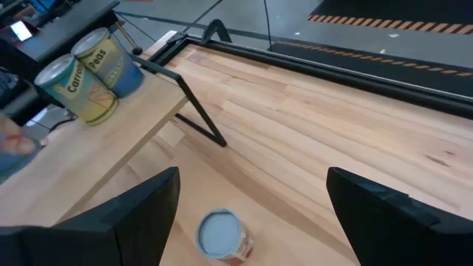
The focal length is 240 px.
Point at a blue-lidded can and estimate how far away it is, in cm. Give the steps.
Pixel: (97, 50)
Opposite edges: (96, 76), (123, 49)
Apparent size = √((123 - 96)² + (76 - 49)²) = 38 px
Physical size ≈ 6.2 cm
Distance = focal length × physical size / apparent size = 240 × 6.2 / 38 = 39.2 cm
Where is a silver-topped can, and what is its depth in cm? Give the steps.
Pixel: (68, 81)
Opposite edges: (65, 106), (91, 72)
Apparent size = √((91 - 65)² + (106 - 72)²) = 43 px
Physical size ≈ 6.6 cm
Distance = focal length × physical size / apparent size = 240 × 6.6 / 43 = 36.8 cm
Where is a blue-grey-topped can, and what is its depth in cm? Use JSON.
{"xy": [224, 239], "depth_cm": 31.0}
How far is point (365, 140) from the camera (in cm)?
37.3
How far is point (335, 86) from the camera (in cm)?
46.0
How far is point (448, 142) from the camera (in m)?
0.328
